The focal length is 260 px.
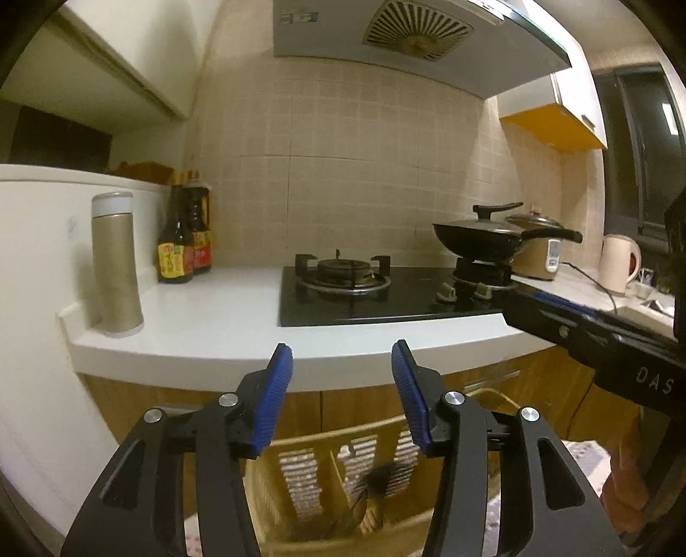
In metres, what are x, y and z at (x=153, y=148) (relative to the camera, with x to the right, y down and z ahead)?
(-0.635, -0.453, 0.623)

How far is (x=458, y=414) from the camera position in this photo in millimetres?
68

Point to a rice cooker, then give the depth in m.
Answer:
[536, 249], 0.784 m

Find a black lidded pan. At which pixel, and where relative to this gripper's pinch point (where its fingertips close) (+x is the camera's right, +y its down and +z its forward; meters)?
(485,240), offset (0.353, -0.143, 0.453)

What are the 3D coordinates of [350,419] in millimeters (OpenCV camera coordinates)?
(10, 198, 350)

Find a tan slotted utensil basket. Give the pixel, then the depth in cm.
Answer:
(489, 396), 17.3 cm

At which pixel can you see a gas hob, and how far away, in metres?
(343,279), 0.576 metres

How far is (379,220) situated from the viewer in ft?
2.872

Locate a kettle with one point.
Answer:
(620,266)

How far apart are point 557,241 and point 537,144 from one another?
620mm

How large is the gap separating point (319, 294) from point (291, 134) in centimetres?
56.7

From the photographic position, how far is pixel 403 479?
18.3cm

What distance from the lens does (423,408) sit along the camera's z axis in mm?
75

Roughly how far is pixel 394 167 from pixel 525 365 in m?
0.731

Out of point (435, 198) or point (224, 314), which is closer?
point (224, 314)

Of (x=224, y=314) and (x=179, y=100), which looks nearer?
(x=224, y=314)

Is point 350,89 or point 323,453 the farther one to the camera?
point 350,89

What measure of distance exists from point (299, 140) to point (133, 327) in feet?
2.371

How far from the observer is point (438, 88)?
0.783 meters

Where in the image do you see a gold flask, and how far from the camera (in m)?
[116, 266], 0.259 m

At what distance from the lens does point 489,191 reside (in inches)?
36.80

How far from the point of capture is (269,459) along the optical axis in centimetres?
13.3

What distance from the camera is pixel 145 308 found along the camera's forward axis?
385 millimetres
